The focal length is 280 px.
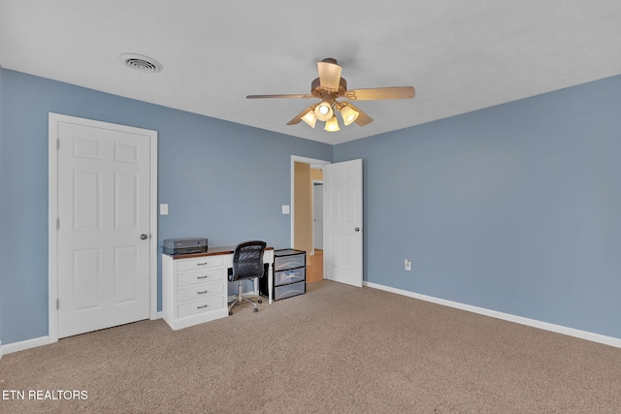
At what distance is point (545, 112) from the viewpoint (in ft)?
9.61

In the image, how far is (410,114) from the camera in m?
3.56

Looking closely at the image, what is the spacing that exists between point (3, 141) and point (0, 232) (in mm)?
773

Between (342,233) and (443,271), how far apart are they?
1.65 metres

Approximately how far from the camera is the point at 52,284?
2605 millimetres

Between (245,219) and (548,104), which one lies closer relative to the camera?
(548,104)

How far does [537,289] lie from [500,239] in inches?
23.3

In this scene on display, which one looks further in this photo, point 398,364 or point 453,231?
point 453,231

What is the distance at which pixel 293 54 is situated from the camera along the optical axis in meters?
2.18

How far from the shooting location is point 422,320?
317 cm

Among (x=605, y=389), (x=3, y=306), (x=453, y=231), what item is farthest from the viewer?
(x=453, y=231)

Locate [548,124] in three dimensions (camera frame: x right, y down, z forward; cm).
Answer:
(245, -85, 291)

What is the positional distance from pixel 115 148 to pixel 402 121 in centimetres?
342

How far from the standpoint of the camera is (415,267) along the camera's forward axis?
3.99 metres

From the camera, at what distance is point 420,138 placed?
3967mm

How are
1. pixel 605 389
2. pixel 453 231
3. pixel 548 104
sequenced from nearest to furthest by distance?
pixel 605 389, pixel 548 104, pixel 453 231

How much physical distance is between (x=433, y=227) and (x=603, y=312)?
5.73 ft

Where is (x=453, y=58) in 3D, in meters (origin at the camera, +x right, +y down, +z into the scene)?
(1.14, -1.18, 2.26)

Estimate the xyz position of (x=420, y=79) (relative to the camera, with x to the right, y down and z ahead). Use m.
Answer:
(1.02, -1.18, 2.62)

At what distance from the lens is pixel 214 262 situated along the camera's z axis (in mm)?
3230

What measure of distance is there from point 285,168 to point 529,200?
3.13 m

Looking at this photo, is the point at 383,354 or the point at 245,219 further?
the point at 245,219

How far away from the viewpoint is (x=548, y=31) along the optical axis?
1913 millimetres
